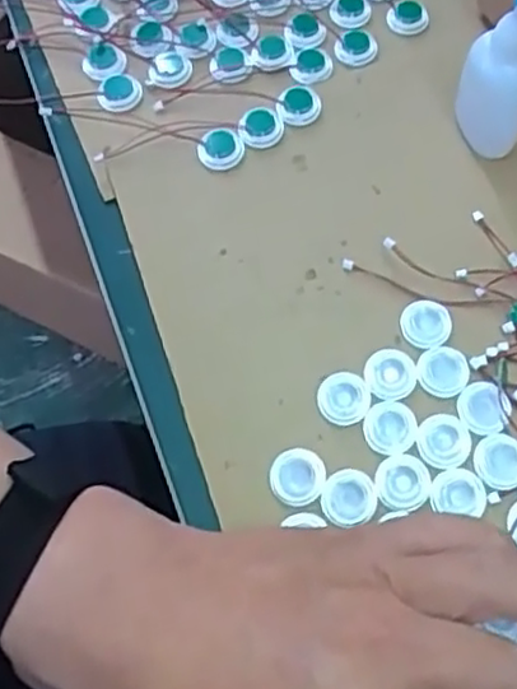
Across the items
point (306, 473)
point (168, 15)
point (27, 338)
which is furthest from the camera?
point (27, 338)

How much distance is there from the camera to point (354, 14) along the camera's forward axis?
0.430 m

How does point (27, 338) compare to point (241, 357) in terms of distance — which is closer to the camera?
point (241, 357)

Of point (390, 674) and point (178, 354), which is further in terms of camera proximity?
point (178, 354)

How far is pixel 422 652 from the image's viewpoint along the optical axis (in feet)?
0.886

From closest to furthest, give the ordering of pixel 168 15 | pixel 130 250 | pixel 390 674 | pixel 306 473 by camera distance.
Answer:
pixel 390 674 → pixel 306 473 → pixel 130 250 → pixel 168 15

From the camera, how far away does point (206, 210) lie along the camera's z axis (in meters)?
0.394

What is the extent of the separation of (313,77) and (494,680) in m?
0.293

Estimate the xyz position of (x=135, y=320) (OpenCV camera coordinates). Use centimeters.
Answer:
(-5.6, -1.2, 38.3)

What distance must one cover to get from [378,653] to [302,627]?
0.085 feet

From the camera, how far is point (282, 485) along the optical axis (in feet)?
1.140

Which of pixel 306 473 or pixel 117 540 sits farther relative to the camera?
pixel 306 473

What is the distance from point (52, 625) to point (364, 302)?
18.3cm

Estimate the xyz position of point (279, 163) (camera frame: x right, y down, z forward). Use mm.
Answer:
(11, -92, 402)

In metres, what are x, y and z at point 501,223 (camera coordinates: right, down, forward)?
(0.118, -0.058, 0.379)

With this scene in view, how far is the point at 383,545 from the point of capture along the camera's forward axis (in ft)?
0.972

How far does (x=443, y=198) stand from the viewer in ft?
1.268

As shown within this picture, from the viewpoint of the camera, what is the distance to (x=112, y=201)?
1.331 ft

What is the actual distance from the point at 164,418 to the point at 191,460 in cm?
2.3

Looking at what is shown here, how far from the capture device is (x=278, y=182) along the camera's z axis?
0.399 m

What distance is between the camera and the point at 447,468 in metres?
0.344

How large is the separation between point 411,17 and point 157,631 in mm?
329

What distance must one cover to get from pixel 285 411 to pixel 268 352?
0.029 m
